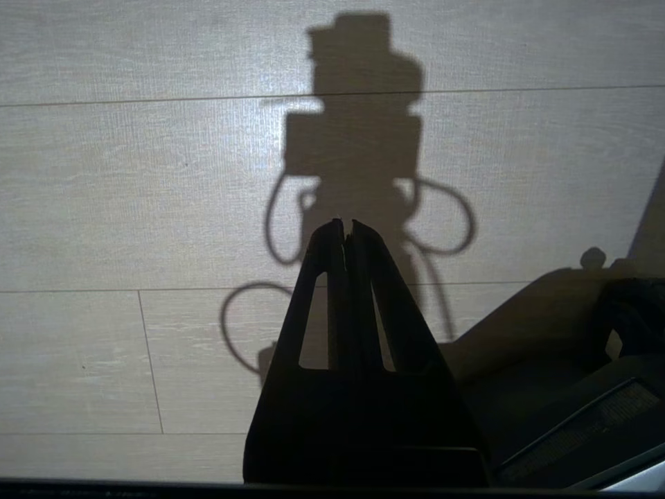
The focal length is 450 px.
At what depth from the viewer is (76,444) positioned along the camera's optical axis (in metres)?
0.550

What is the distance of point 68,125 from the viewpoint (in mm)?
423

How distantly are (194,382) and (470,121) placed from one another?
1.362 feet

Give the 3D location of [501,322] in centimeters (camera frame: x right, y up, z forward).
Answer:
(18.6, -8.1, 51.0)

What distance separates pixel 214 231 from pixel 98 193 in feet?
0.406

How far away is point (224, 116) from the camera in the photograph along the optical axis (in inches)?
16.80

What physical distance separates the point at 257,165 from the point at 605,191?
349 millimetres

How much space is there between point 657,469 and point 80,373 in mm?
547

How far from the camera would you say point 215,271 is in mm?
478

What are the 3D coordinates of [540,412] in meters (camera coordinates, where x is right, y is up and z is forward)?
(0.157, -0.123, 0.347)

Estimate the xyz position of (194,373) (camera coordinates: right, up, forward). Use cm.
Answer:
(-16.3, -14.5, 51.9)

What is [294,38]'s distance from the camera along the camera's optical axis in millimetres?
407

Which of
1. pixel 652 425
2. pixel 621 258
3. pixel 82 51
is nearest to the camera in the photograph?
pixel 652 425

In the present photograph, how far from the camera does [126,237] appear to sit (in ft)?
1.517

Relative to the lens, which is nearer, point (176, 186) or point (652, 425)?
point (652, 425)

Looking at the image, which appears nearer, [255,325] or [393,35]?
[393,35]

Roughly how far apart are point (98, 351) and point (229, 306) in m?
0.170

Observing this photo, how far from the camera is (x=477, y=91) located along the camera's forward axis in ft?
1.408

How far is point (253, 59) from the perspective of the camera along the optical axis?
0.411m

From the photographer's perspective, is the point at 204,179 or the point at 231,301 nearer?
the point at 204,179

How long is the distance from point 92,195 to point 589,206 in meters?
0.506

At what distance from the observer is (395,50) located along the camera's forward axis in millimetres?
415

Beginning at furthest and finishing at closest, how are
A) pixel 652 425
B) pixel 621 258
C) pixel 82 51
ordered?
pixel 621 258
pixel 82 51
pixel 652 425
